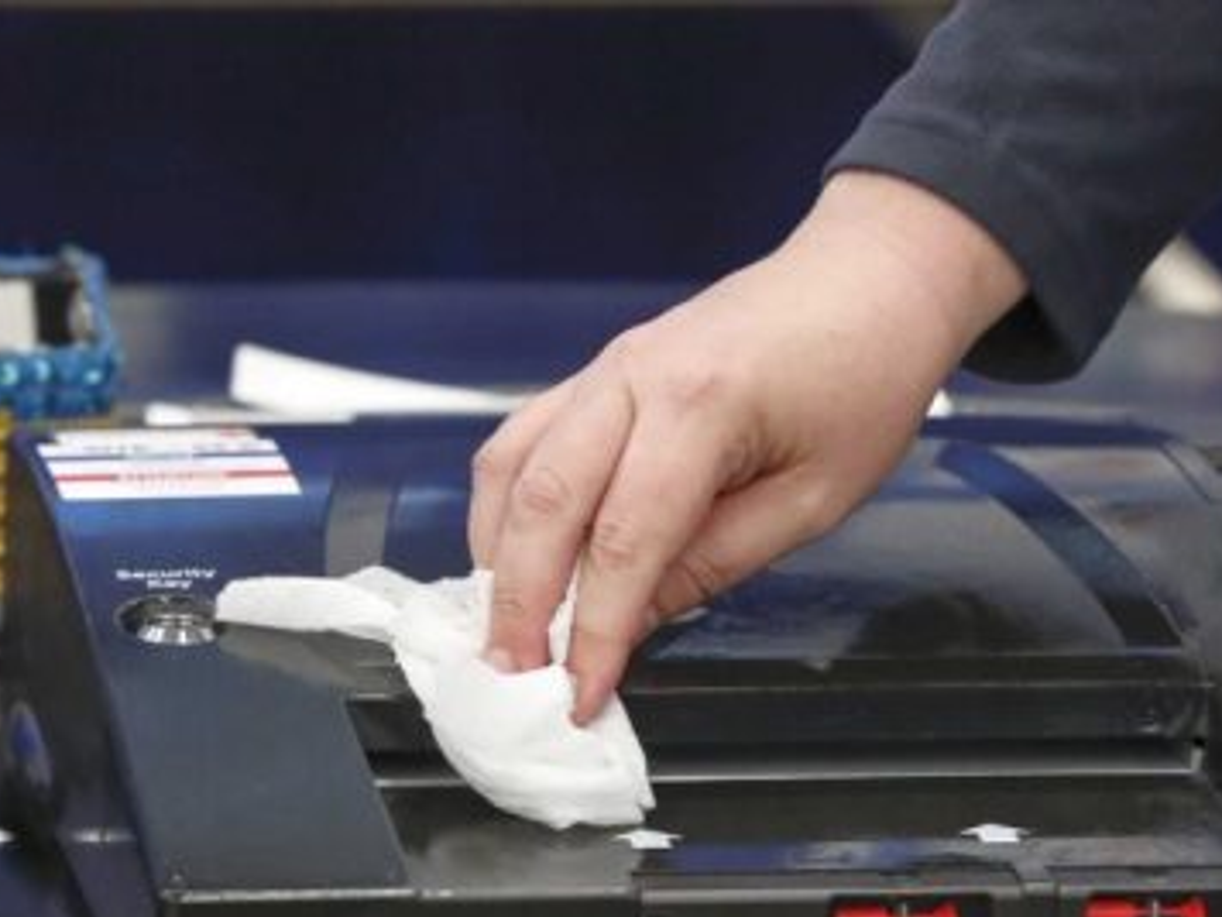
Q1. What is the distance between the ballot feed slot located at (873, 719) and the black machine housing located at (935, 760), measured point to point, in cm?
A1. 2.0 centimetres

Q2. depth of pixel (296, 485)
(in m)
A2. 2.050 metres

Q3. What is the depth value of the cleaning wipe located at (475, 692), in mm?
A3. 1855 millimetres

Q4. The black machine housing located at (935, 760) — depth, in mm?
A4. 1908 millimetres

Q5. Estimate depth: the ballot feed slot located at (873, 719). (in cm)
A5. 190.2 centimetres

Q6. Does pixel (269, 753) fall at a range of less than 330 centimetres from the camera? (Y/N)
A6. Y

